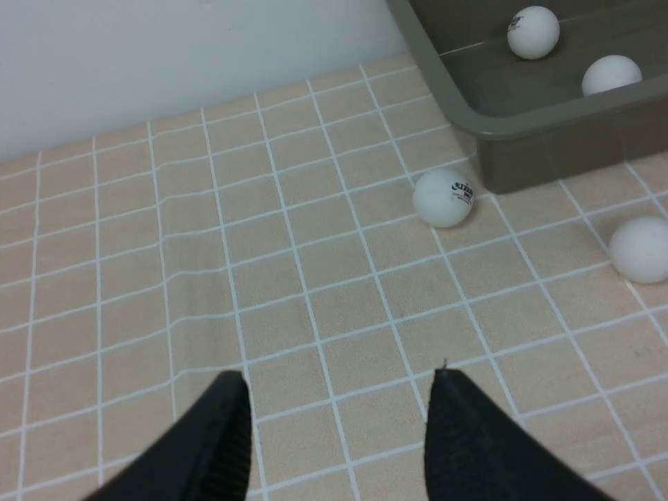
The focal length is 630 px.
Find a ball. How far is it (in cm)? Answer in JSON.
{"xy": [647, 245], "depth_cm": 35.6}
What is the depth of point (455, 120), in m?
0.360
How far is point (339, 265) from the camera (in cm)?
42.2
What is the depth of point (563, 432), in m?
0.334
